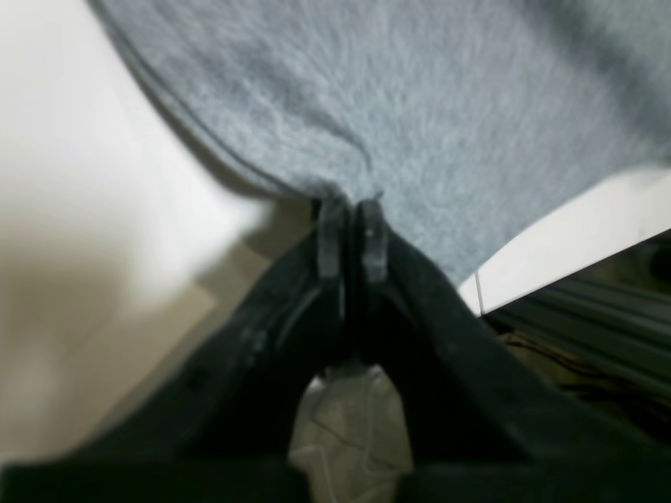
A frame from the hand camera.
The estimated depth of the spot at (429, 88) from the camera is 14.8cm.
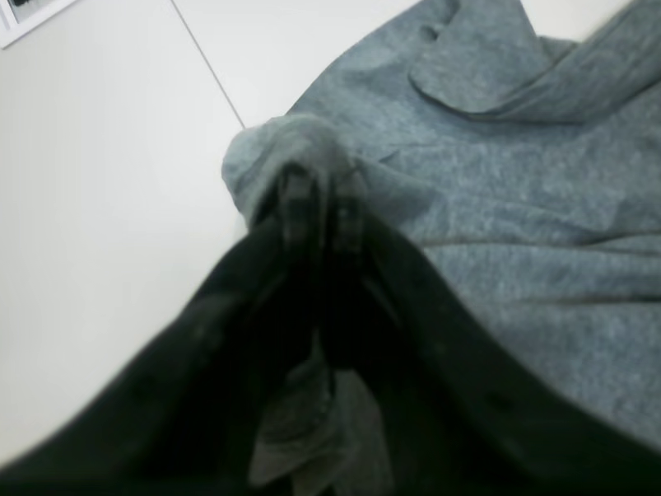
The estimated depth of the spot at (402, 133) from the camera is 24.6cm.
